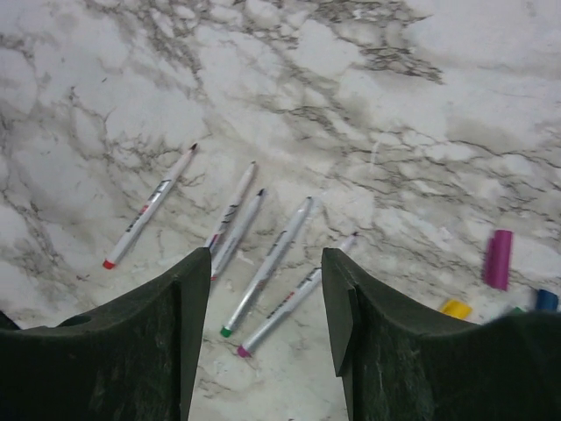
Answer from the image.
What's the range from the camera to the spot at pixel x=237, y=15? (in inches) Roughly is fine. approx. 12 inches
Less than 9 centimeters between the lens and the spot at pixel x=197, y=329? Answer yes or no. no
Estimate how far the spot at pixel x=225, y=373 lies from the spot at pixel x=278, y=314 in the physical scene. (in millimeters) approx. 66 millimeters
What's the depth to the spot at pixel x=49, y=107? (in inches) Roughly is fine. approx. 13 inches
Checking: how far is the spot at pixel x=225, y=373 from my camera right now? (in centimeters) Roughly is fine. approx. 28 centimeters
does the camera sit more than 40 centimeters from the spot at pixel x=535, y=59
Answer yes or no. no
